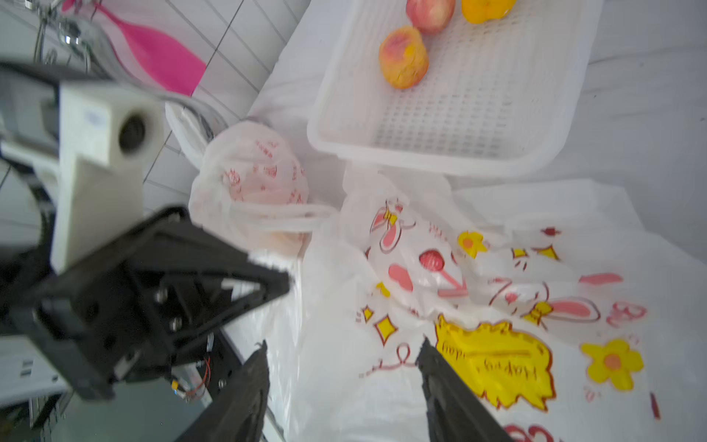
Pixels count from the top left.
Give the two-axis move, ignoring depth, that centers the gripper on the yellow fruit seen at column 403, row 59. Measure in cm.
right by 7.9 cm and up by 12.2 cm

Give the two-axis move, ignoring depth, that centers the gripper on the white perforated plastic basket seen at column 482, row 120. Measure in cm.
right by 18.2 cm and up by 5.2 cm

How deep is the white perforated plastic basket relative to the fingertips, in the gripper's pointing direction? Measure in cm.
28.8 cm

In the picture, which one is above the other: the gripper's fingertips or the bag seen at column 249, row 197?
the bag seen at column 249, row 197

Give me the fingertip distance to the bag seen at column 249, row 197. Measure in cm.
30.0 cm

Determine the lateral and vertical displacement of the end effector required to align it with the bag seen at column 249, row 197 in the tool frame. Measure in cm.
left by 13.7 cm and down by 4.1 cm

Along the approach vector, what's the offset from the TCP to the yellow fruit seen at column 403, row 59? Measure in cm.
33.7 cm

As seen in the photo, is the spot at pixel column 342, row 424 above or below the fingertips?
below

